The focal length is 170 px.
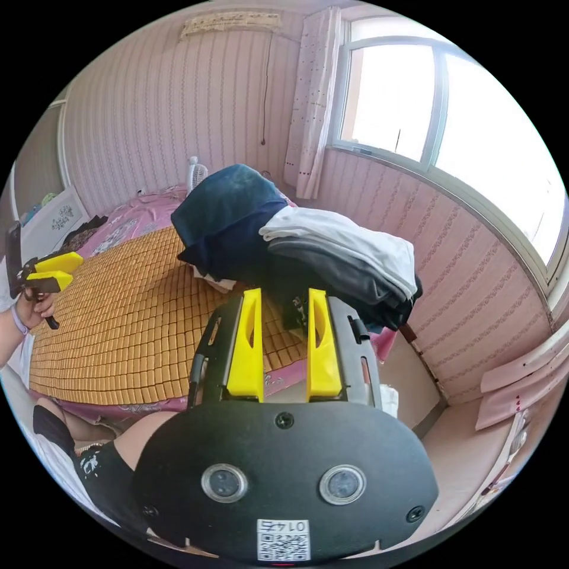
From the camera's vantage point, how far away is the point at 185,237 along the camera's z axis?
0.47 meters

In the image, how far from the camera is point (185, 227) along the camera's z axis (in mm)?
472
